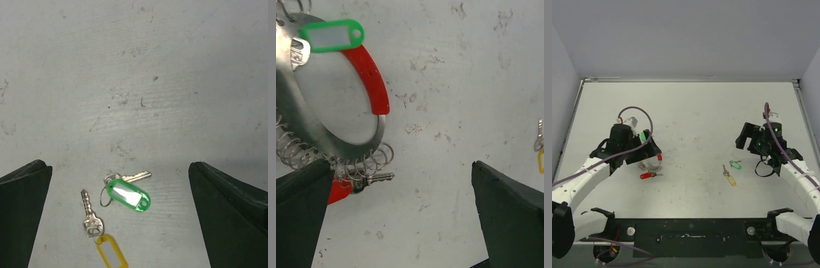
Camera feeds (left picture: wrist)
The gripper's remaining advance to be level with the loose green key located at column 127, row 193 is 1.3 in.
